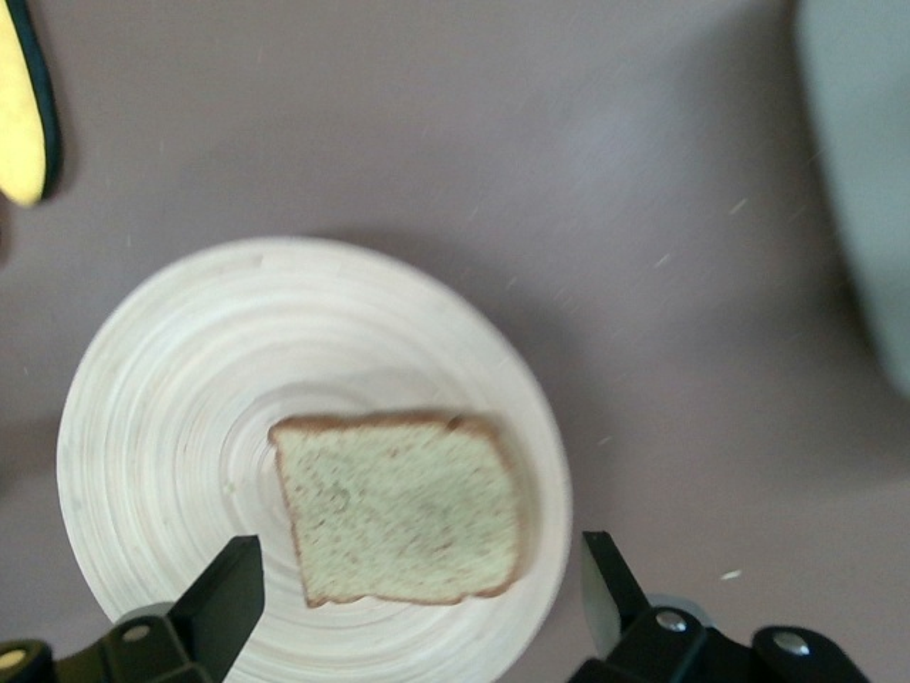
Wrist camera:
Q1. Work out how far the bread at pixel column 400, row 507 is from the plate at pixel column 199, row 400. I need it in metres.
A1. 0.140

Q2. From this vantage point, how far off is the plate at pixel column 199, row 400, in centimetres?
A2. 33.4

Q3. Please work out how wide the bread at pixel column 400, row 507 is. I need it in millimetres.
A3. 137

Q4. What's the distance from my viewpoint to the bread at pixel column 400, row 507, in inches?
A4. 12.2

